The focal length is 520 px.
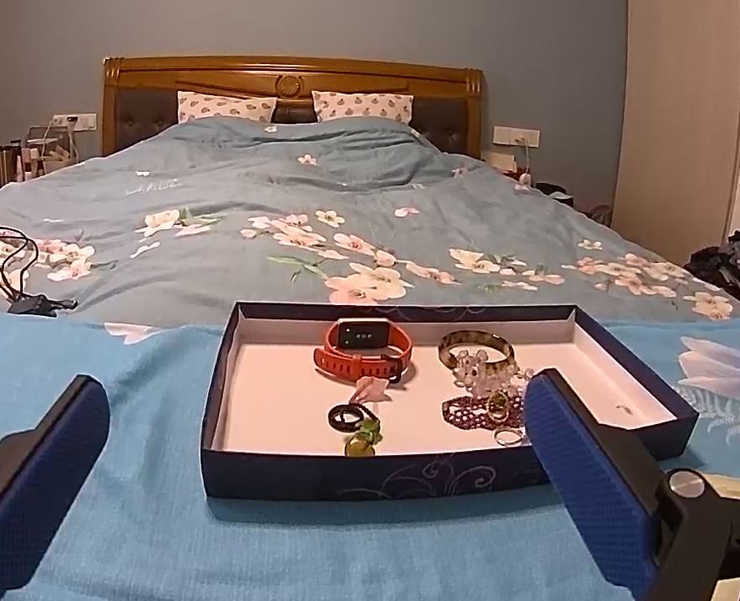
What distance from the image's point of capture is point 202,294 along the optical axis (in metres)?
0.595

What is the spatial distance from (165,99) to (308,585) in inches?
91.42

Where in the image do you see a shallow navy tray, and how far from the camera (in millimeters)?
[378,480], 251 millimeters

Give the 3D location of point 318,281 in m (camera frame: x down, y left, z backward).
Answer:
(-0.025, 0.066, -0.661)

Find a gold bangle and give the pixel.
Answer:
(476,346)

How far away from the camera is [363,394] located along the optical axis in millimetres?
342

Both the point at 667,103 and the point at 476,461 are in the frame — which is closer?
the point at 476,461

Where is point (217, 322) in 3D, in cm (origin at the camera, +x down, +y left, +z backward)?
(2.6, 16.8, -55.9)

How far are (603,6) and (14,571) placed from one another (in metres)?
2.941

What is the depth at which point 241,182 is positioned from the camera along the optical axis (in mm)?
1190

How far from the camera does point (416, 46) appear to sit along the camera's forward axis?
221.5cm

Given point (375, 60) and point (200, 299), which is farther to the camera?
point (375, 60)

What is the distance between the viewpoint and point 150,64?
2054 millimetres

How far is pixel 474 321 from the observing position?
432mm

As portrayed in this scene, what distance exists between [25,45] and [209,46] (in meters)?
1.018

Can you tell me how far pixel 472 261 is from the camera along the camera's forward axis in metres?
0.986

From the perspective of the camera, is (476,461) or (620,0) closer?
(476,461)

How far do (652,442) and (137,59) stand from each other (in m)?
2.477

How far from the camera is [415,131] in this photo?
2.208 m

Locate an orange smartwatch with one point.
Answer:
(365, 350)
